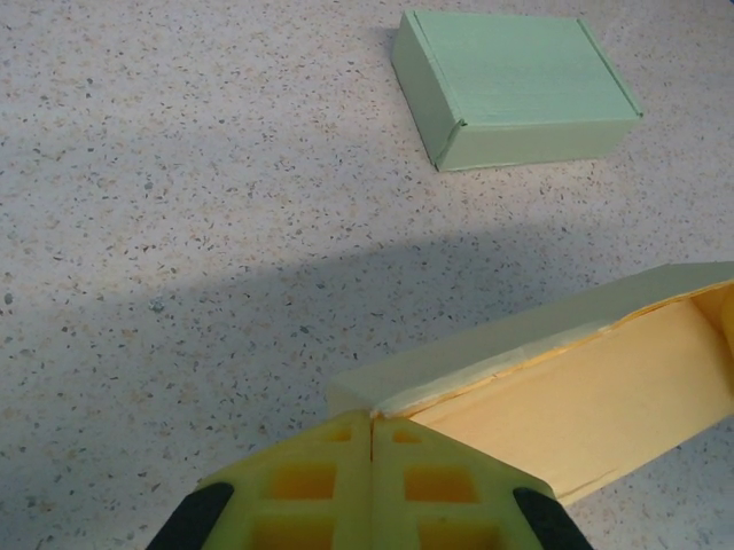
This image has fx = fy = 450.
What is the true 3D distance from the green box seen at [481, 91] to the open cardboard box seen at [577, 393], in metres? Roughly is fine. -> 0.21 m.
